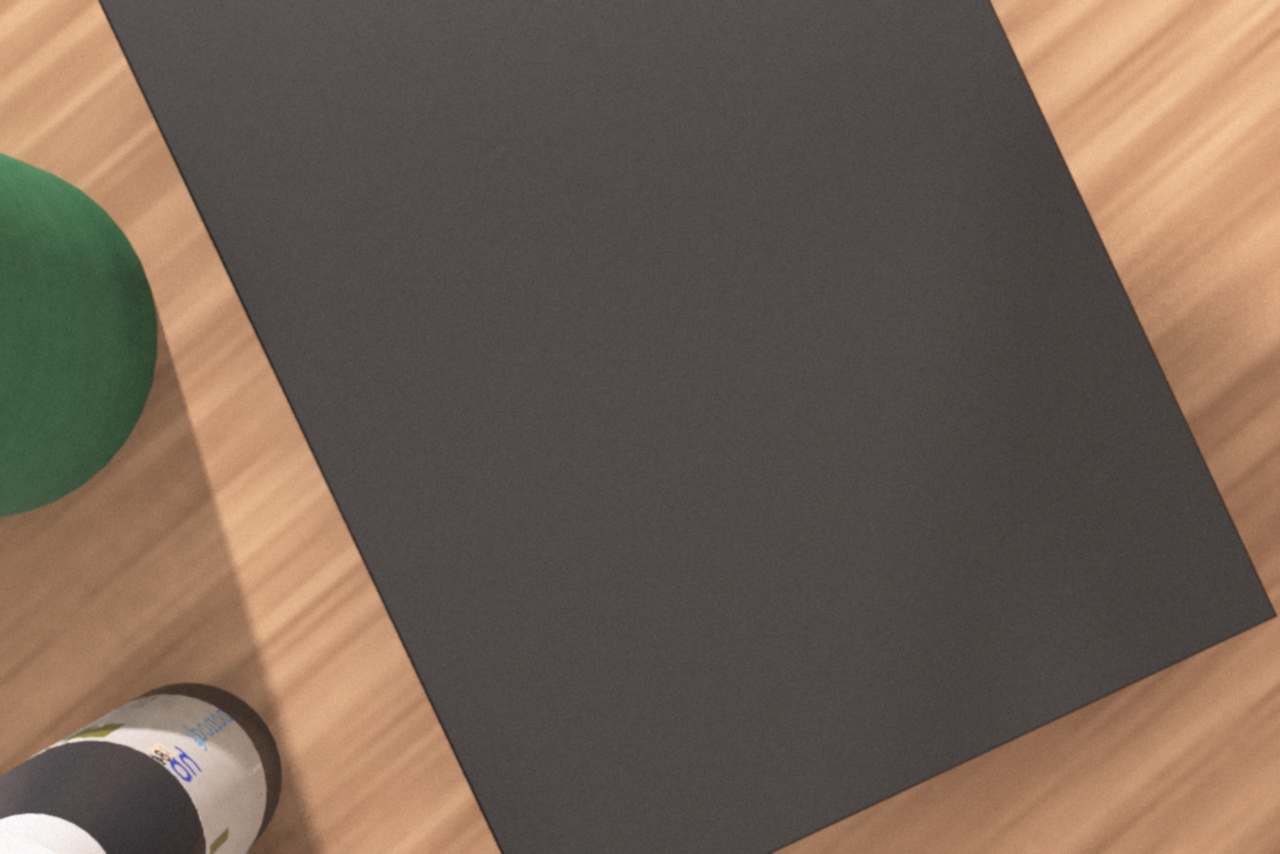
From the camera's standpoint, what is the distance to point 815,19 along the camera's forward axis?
1.023 feet

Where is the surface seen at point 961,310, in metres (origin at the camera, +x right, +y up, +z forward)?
(0.066, 0.024, 0.312)

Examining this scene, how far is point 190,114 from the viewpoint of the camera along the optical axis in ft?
1.02

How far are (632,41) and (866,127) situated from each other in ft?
0.17

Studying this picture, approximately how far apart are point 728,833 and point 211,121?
7.14 inches

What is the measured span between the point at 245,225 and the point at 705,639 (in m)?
0.13

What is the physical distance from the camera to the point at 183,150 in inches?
12.28

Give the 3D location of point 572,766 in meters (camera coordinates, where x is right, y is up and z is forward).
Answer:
(-0.014, -0.070, 0.313)

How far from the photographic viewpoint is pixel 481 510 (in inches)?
12.31

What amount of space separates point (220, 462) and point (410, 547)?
59mm

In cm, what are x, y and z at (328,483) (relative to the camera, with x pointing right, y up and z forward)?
(-6.4, -1.2, 31.3)

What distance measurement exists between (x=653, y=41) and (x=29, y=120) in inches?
5.69

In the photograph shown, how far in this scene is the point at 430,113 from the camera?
0.31 meters

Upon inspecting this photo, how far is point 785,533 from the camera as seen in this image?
1.026ft

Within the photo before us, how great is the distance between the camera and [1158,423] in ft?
1.03

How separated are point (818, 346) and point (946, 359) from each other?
0.03m

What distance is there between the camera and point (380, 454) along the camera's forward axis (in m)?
0.31

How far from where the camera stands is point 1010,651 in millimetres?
313
